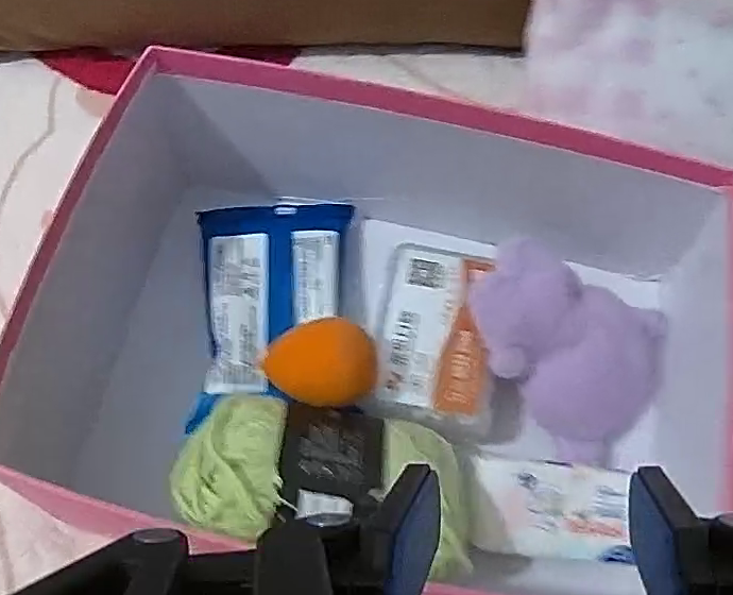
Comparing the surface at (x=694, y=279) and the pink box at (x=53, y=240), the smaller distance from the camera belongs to the pink box at (x=53, y=240).
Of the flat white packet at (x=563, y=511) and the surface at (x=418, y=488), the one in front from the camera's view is the surface at (x=418, y=488).
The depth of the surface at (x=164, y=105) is 380 mm.
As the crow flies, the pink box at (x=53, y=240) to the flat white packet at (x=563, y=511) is 249 mm.
